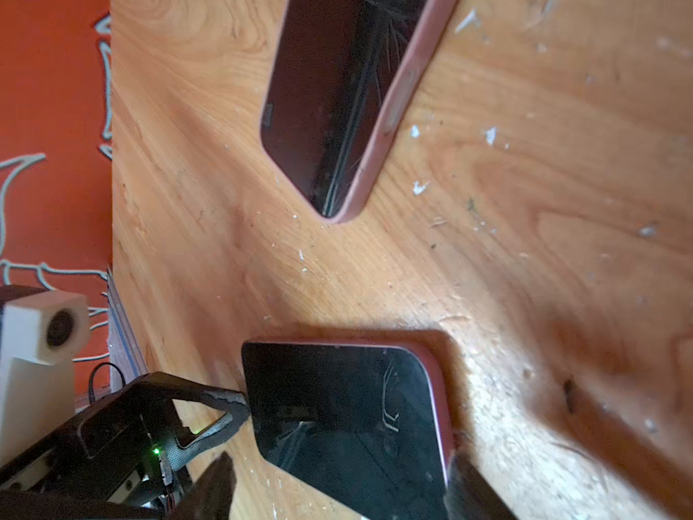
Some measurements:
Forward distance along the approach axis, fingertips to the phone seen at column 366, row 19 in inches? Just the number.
3.2
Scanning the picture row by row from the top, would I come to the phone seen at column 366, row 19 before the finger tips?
yes
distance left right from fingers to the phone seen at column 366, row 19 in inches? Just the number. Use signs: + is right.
0.4
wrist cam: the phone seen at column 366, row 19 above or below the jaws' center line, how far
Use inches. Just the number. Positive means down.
-4.2
